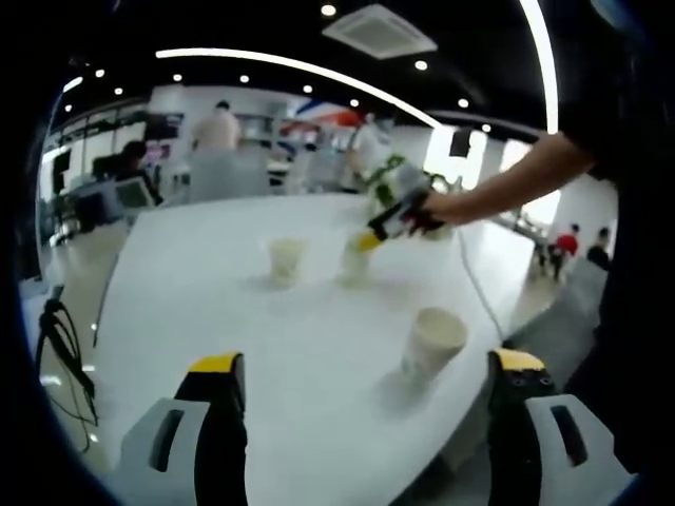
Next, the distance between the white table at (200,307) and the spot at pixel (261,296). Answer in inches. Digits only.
4.8
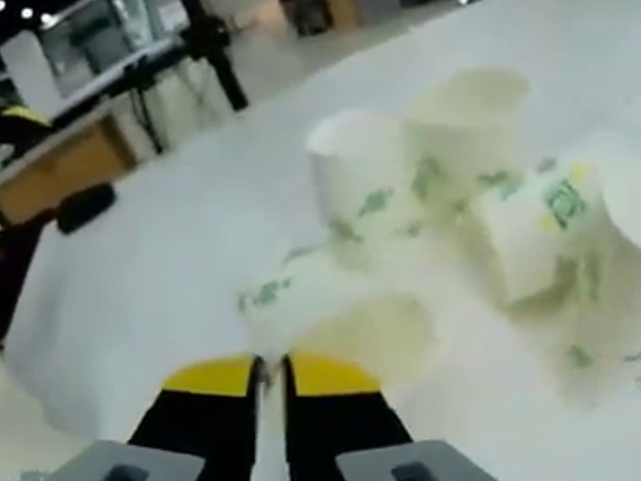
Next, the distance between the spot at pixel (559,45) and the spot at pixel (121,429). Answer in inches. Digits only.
23.7
